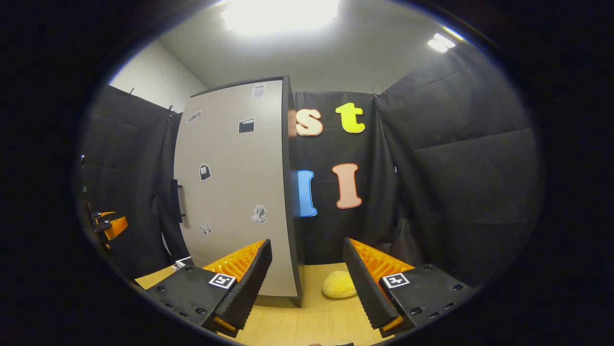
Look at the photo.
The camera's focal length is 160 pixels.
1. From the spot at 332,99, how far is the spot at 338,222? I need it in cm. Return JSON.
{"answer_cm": 94.9}
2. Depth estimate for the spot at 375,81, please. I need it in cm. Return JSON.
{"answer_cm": 158.6}
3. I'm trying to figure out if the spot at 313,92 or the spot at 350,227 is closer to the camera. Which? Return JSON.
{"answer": "spot at 350,227"}
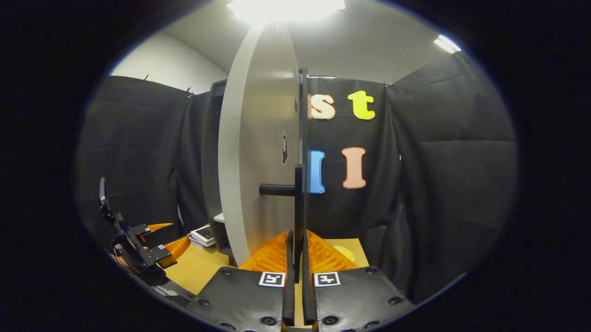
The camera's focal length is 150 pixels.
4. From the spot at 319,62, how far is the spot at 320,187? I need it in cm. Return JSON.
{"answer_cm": 171.0}
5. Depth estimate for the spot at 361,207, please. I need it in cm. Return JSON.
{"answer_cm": 89.2}
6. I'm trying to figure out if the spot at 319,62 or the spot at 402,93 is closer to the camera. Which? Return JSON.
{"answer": "spot at 402,93"}
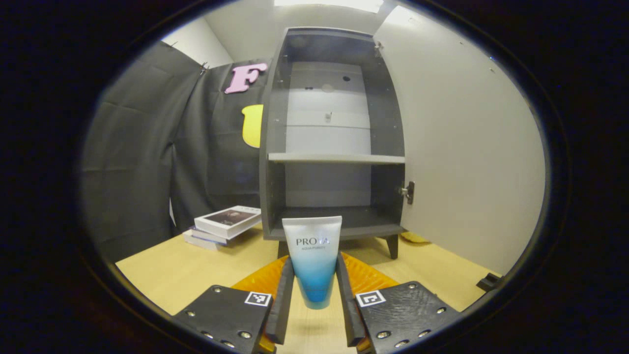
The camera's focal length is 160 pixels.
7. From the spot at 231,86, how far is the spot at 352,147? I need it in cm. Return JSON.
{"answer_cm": 102.1}
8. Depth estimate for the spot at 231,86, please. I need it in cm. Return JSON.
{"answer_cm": 86.6}
